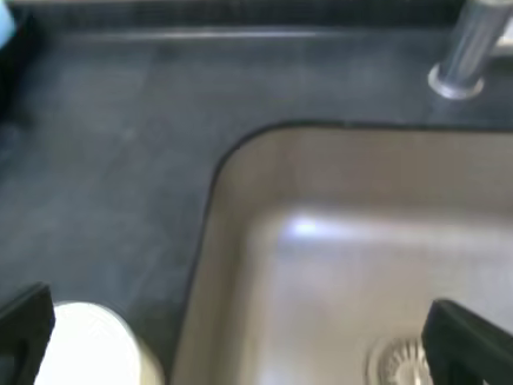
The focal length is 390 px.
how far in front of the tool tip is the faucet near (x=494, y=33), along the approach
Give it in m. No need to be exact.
0.26 m.

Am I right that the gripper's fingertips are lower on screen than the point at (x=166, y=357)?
No.

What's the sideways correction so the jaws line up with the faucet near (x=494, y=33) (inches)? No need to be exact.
From here, 8 in to the right.

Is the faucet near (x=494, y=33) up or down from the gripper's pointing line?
Go up.

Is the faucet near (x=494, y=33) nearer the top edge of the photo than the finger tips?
Yes.

